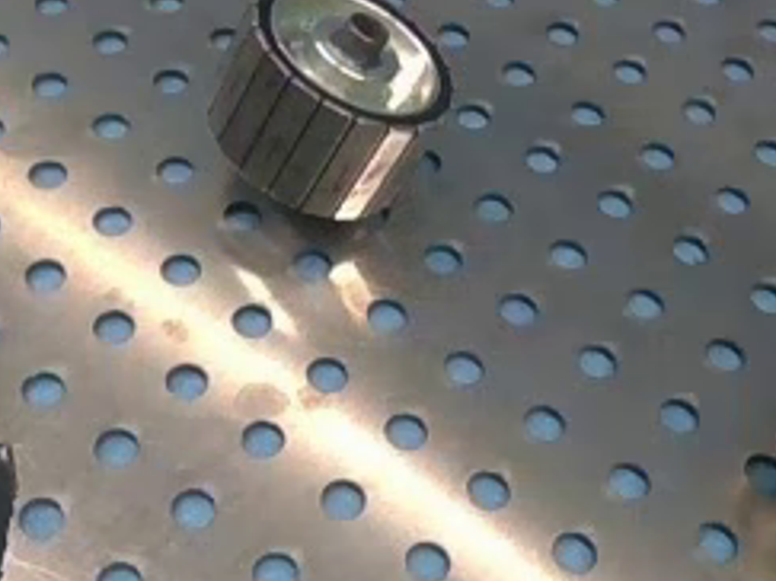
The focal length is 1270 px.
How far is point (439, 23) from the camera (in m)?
0.263
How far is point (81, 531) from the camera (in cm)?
19.1
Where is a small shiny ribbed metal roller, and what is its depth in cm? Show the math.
Location: (333, 87)
Edges: (234, 49), (419, 151)
Apparent size = √((419 - 234)² + (151 - 49)²) = 211 px
Actual size ≈ 3.5 cm
Depth = focal length × actual size / apparent size = 1270 × 3.5 / 211 = 21.1 cm
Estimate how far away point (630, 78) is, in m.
0.261
